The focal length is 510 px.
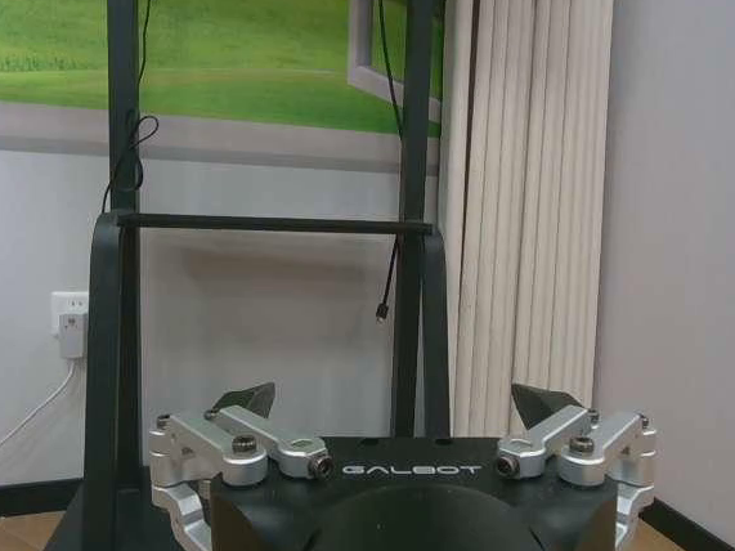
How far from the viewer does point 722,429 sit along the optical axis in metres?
0.863

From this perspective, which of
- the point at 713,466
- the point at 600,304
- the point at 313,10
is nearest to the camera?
the point at 713,466

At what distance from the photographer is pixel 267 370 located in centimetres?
107.7

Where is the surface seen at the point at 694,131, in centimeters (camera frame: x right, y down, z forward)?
(60.1, -26.4, 91.5)

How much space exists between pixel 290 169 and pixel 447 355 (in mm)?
498

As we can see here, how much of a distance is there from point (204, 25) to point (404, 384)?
2.632 ft

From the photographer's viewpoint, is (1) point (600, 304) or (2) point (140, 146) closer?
(2) point (140, 146)

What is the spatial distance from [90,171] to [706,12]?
3.805 feet

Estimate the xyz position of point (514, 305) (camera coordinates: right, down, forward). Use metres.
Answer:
(0.310, 0.065, 1.061)

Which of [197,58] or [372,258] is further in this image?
[372,258]

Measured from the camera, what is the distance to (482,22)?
98.5cm

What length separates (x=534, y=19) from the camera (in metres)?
1.011

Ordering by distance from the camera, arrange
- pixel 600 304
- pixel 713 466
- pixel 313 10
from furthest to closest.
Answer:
1. pixel 600 304
2. pixel 313 10
3. pixel 713 466

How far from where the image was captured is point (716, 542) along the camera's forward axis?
2.844ft

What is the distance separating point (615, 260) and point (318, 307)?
0.657 meters

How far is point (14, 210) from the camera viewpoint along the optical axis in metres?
0.909

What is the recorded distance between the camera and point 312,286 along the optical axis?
3.558 feet

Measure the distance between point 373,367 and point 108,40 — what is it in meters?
0.806

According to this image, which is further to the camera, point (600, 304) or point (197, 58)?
point (600, 304)

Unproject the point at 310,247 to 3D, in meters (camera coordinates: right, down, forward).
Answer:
(-0.120, -0.058, 1.074)

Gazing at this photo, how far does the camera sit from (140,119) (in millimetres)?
863

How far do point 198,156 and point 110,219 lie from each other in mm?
278

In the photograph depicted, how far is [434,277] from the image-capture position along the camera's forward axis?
86.2 centimetres
